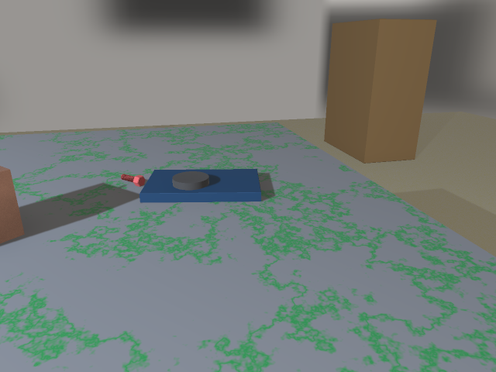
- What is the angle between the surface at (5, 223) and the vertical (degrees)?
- 0 deg
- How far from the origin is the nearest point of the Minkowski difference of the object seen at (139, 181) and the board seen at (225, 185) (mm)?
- 6 mm
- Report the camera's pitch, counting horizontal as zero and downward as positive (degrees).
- 20 deg
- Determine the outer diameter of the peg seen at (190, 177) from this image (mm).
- 43 mm
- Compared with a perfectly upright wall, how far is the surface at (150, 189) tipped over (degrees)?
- 89 deg
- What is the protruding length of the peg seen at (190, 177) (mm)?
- 9 mm
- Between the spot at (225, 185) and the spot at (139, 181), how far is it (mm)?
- 112 mm
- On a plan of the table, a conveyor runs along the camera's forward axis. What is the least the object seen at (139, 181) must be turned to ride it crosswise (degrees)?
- 31 deg
